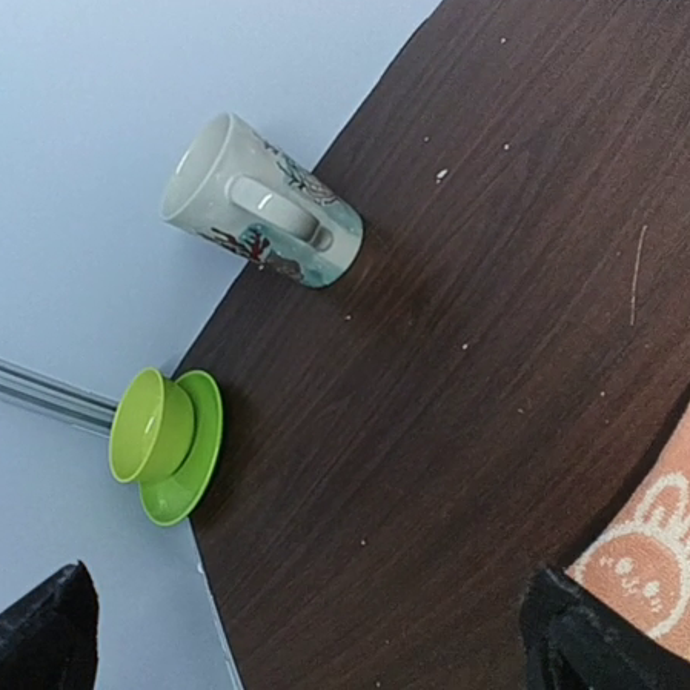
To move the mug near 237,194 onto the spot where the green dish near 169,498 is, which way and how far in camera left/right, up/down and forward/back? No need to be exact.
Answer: left by 85 mm, down by 237 mm, forward by 151 mm
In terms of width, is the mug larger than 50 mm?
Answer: yep
